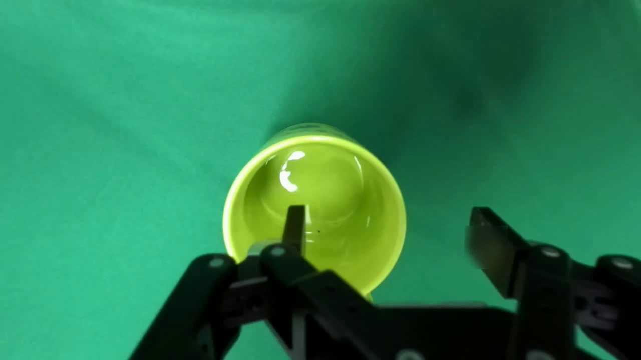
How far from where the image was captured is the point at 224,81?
0.247m

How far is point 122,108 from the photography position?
0.249 meters

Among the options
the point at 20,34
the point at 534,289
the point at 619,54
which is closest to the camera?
the point at 534,289

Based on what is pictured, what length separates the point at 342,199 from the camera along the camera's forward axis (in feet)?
0.848

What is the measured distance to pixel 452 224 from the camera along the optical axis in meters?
0.278

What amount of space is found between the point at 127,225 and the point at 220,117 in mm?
106

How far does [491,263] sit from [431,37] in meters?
0.165

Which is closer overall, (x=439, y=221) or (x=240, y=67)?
(x=240, y=67)

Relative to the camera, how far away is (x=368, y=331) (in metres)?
0.077

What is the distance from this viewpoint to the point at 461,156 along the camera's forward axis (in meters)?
0.266

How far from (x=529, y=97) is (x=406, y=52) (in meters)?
0.093

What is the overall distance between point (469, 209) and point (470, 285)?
0.207ft

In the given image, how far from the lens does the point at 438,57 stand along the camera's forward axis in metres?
0.249

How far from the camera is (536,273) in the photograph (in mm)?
101

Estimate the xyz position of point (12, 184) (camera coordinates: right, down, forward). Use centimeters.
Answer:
(-21.8, 0.2, 25.8)

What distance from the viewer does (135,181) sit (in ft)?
0.855

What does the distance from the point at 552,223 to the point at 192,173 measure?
0.272 m

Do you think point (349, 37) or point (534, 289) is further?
point (349, 37)

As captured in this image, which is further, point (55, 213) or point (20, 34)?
point (55, 213)

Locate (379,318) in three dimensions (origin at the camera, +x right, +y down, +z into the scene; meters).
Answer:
(0.012, 0.030, 0.081)

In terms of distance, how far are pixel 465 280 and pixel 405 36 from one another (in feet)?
0.621

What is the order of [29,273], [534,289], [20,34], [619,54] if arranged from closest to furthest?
[534,289], [20,34], [619,54], [29,273]

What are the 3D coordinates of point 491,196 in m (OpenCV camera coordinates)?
(0.125, 0.011, 0.274)
